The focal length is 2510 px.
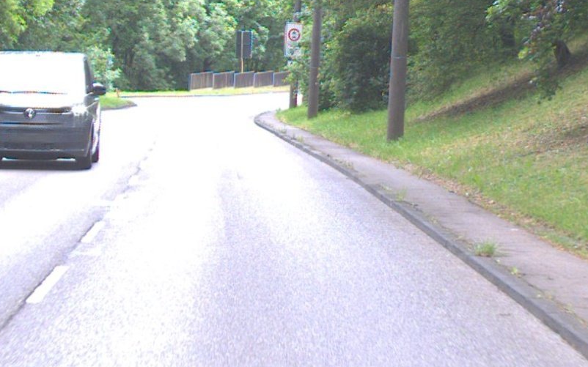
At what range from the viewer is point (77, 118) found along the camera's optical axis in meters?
40.2

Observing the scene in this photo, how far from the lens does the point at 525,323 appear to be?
52.2 ft

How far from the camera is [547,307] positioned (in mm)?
16779

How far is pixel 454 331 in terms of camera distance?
15.3 metres

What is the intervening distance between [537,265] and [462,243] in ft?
11.2

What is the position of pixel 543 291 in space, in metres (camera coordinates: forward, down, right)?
(17.43, 0.74, 1.73)

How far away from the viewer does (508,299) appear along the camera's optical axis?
1748 cm

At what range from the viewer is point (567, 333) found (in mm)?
15222

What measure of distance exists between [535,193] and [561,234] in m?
5.69

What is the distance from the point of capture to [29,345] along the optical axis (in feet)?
46.3

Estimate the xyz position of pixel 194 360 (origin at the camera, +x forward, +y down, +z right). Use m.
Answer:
(13.47, 0.94, -0.53)

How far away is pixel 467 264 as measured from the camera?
67.2ft

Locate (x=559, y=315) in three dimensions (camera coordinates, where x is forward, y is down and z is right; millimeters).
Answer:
(15918, 831, 1677)

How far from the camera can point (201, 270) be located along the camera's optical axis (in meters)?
19.8

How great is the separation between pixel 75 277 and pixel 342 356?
200 inches
